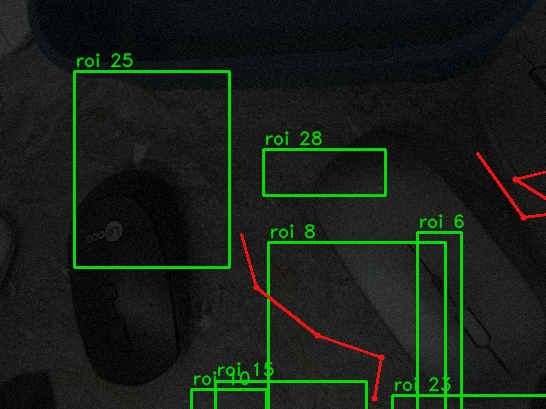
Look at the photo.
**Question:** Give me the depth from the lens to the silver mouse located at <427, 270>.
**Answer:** 21.8 centimeters

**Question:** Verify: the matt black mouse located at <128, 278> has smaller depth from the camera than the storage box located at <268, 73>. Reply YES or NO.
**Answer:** NO

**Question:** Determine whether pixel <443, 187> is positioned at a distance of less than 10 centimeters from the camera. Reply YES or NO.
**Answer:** NO

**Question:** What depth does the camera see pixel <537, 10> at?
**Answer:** 22.8 centimeters

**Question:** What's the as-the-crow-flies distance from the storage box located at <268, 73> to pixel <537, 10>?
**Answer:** 13.3 centimeters

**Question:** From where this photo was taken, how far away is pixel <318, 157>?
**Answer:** 26.2 centimeters

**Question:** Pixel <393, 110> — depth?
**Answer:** 25.0 centimeters

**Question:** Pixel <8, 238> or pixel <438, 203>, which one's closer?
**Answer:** pixel <438, 203>

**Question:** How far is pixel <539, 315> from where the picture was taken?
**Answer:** 21.1 centimeters

